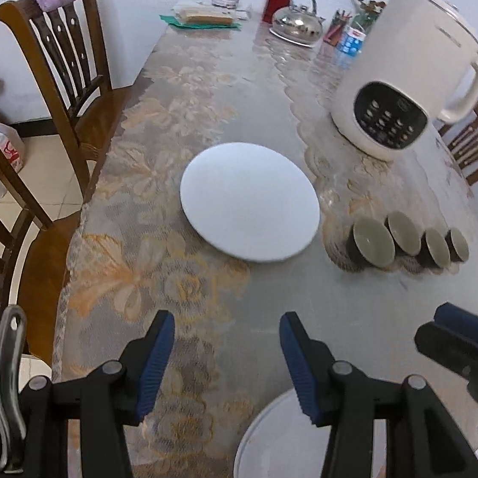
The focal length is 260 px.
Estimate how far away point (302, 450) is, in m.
0.161
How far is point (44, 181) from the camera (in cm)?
105.5
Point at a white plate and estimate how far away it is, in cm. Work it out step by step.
Location: (252, 204)
Opposite edges: (185, 169), (314, 234)
Span in pixels = √((314 − 185)² + (234 − 169)²) = 144 px
Physical span ≈ 14.8 cm
Depth = focal length × physical span ÷ span in pixels = 260 × 14.8 ÷ 144 = 26.7 cm
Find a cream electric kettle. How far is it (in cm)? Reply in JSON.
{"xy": [380, 119], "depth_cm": 28.9}
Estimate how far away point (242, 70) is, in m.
0.409
